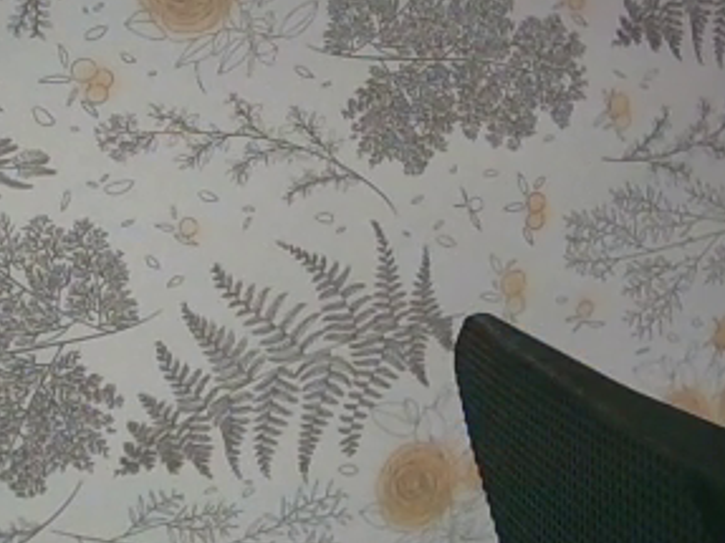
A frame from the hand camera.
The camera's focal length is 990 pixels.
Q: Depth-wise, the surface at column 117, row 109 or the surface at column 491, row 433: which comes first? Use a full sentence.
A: Of the surface at column 491, row 433 and the surface at column 117, row 109, the one nearer the lens is the surface at column 491, row 433.
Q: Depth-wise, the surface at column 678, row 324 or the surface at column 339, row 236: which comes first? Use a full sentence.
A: Of the surface at column 339, row 236 and the surface at column 678, row 324, the one nearer the lens is the surface at column 339, row 236.
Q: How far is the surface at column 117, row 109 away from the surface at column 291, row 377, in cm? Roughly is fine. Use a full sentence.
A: The segment joining the surface at column 117, row 109 and the surface at column 291, row 377 has a length of 13 centimetres.
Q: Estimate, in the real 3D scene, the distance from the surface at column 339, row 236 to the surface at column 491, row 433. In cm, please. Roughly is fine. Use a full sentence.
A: The distance of the surface at column 339, row 236 from the surface at column 491, row 433 is about 27 centimetres.
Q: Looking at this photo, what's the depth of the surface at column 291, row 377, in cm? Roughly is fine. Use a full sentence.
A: The scene depth at the surface at column 291, row 377 is 41 centimetres.
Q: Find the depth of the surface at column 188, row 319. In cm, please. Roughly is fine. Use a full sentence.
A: From the lens, the surface at column 188, row 319 is about 38 centimetres away.
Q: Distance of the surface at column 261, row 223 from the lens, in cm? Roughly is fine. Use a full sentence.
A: The depth of the surface at column 261, row 223 is 39 centimetres.
